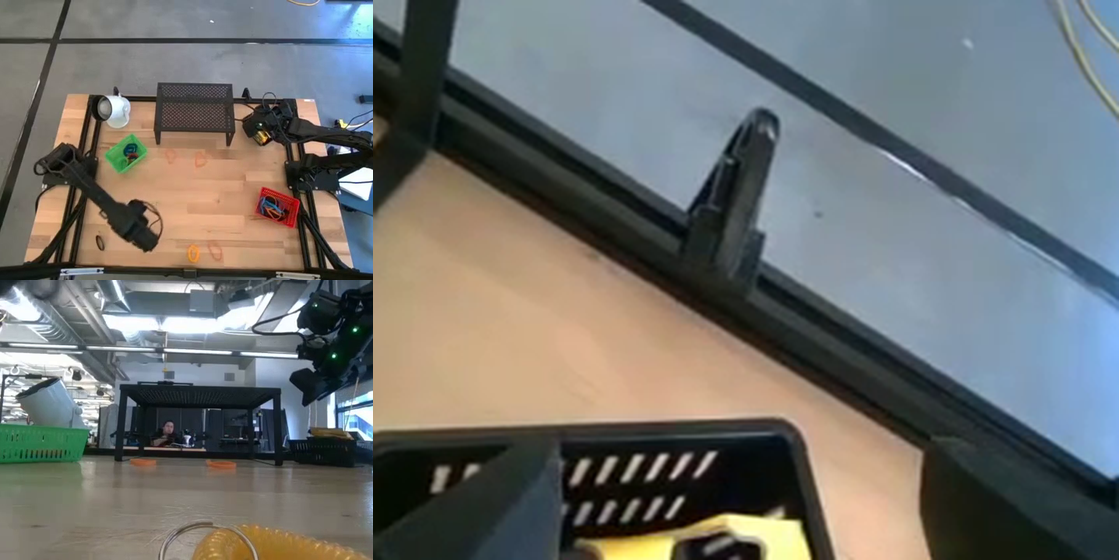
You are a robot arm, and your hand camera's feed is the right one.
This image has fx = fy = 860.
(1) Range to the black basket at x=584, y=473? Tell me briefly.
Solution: The black basket at x=584, y=473 appears at a camera distance of 21.0 centimetres.
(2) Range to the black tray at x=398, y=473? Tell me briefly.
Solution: The black tray at x=398, y=473 appears at a camera distance of 18.1 centimetres.
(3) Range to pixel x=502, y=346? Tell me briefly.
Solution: Pixel x=502, y=346 appears at a camera distance of 26.1 centimetres.
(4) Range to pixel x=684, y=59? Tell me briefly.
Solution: Pixel x=684, y=59 appears at a camera distance of 165.1 centimetres.
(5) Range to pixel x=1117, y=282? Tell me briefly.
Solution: Pixel x=1117, y=282 appears at a camera distance of 191.0 centimetres.
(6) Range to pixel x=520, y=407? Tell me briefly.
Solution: Pixel x=520, y=407 appears at a camera distance of 25.4 centimetres.
